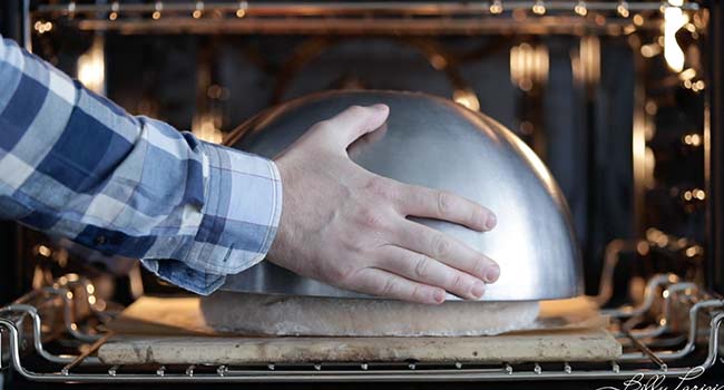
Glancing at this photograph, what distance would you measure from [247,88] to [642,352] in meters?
0.71

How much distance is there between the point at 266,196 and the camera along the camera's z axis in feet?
2.65

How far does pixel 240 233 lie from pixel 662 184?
680 millimetres

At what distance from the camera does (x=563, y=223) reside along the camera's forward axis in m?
0.96

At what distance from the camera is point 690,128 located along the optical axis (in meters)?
1.15

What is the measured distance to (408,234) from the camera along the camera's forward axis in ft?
2.72

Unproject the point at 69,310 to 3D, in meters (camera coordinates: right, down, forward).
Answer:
(-0.28, 0.11, 1.05)

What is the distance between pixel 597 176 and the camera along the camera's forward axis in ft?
4.81

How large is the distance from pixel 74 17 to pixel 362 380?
625mm

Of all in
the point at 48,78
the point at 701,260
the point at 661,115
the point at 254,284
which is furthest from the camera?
the point at 661,115

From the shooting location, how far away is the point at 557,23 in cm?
134

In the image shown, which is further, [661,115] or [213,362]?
[661,115]

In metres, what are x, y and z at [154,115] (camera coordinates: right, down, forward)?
(-0.28, -0.11, 1.45)

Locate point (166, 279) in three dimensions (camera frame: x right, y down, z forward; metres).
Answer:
(-0.15, 0.06, 0.84)

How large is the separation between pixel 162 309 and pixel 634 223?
0.67 m

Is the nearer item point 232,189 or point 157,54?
point 232,189

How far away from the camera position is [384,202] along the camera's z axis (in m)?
0.83

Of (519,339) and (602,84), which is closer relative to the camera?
(519,339)

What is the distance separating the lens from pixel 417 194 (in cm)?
84

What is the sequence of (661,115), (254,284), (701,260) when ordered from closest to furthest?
(254,284), (701,260), (661,115)

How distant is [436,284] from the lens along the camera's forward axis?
2.77 feet

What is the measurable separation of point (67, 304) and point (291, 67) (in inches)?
21.0

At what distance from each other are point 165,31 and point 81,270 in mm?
336
